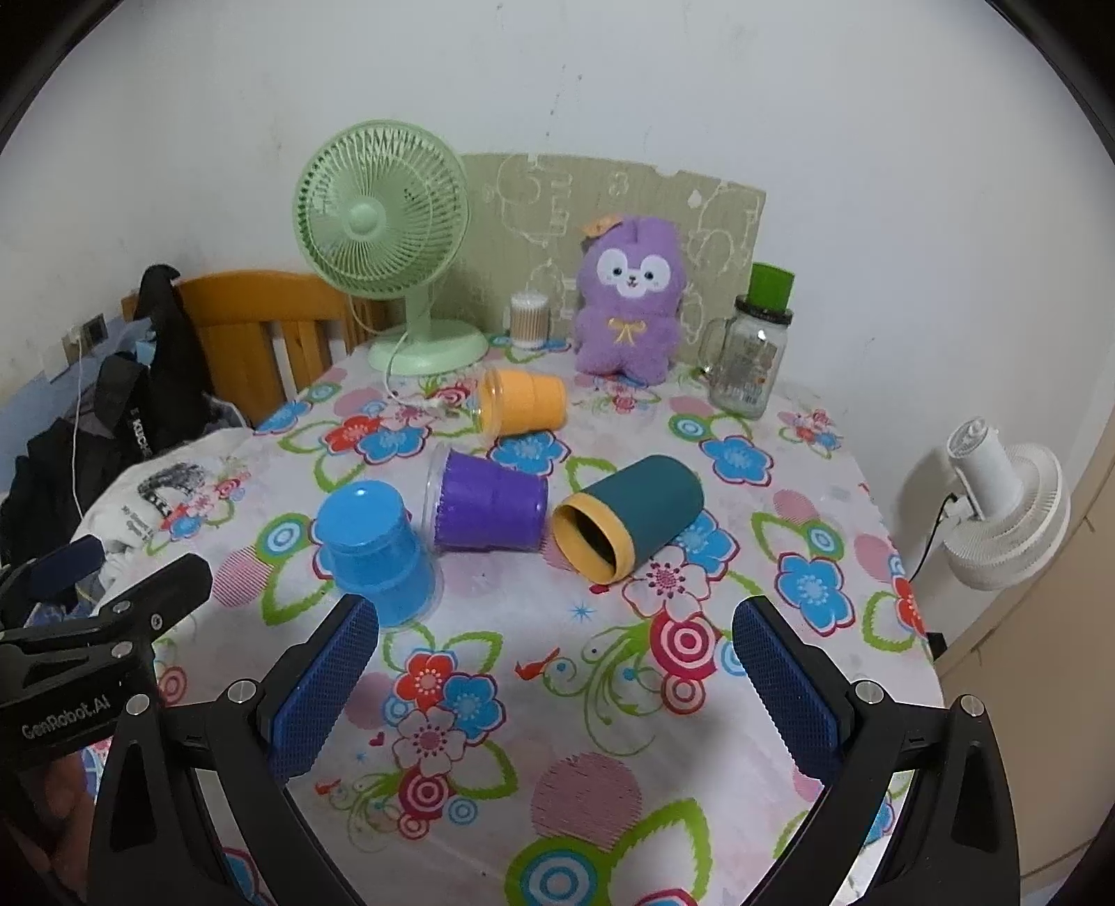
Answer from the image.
Prompt: Regardless of apparent size in the photo, which is smaller, the purple toy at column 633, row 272 or the blue cup at column 373, row 555? Answer in JSON.
Response: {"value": "blue cup"}

Prompt: When the blue cup at column 373, row 555 is moved over to the orange cup at column 516, row 401, does it end up farther from the camera or closer to it? Answer in JSON.
Response: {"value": "farther"}

Prompt: Estimate the width of the orange cup at column 516, row 401: is it above 5 inches? Answer in JSON.
Response: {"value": false}

